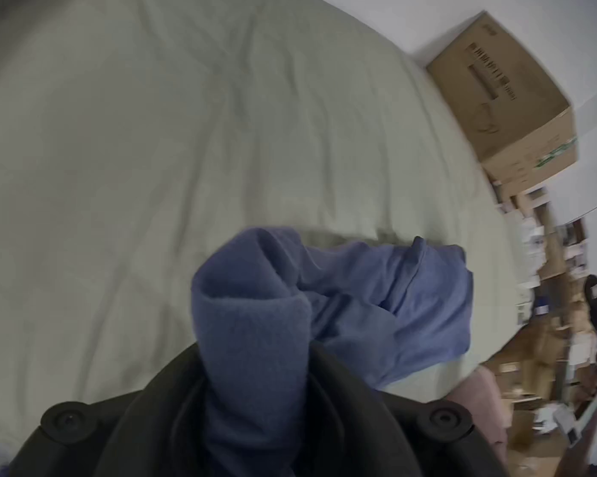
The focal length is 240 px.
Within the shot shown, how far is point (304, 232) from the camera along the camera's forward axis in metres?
0.235

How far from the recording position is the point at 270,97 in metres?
0.269

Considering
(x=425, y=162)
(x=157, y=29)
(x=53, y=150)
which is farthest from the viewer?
(x=425, y=162)

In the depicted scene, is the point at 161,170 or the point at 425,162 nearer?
the point at 161,170

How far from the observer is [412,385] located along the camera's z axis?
0.260 meters

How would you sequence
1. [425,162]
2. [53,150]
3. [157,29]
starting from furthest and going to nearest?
[425,162], [157,29], [53,150]

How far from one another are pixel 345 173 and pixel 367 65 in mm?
389

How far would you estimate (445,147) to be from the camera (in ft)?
1.774

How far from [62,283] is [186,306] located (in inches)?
3.96

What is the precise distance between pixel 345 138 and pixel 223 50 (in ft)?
0.693

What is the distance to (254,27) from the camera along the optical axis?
31.5 cm

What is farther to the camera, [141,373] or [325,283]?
[325,283]

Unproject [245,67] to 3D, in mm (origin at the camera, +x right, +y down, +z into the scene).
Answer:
(-62, -230, 266)

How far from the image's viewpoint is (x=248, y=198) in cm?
21.5

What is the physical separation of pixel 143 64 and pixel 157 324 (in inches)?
11.15

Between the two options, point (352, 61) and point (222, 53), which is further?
point (352, 61)

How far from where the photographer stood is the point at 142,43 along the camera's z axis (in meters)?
0.199

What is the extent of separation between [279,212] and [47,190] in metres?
0.214

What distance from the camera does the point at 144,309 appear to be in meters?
0.148

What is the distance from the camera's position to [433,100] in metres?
0.671

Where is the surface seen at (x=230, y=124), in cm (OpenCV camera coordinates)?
(-6.8, -11.9, 22.8)

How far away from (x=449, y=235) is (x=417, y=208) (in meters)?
0.106

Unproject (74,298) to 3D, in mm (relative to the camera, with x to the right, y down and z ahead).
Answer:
(-159, 48, 121)
